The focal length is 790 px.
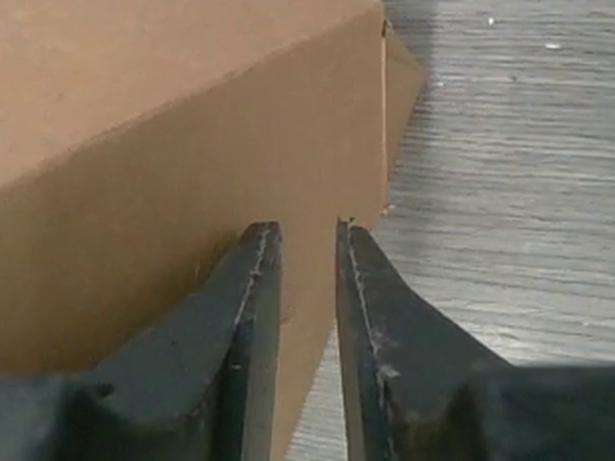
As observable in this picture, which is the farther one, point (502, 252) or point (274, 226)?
point (502, 252)

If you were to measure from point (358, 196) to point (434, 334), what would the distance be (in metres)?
0.128

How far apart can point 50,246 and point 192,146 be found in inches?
1.31

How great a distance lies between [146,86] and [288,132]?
0.046 meters

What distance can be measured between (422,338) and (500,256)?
177 millimetres

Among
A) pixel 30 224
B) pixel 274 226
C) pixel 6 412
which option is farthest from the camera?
pixel 274 226

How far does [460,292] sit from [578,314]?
38mm

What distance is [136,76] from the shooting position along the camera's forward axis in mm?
129

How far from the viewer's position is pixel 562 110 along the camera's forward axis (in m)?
0.249

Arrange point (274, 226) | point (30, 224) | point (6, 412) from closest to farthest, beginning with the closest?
point (6, 412) → point (30, 224) → point (274, 226)

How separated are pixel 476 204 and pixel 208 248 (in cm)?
13.8

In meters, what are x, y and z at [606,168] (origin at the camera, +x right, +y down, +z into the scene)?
(0.095, -0.020, 0.247)

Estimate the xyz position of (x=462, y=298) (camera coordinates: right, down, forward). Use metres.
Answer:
(0.052, 0.022, 0.265)

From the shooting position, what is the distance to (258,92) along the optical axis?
14.9 cm

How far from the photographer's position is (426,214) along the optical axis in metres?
0.266

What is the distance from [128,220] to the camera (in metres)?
0.120

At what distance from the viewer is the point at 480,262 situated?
26.2cm

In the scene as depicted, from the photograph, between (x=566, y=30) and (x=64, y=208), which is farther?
(x=566, y=30)

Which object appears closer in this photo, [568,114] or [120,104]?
[120,104]

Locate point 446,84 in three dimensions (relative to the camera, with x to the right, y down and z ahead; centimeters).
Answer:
(4.7, -4.9, 26.0)

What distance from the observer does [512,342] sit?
0.261 m

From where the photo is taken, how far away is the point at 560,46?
0.248m

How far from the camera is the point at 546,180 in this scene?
25.3 cm
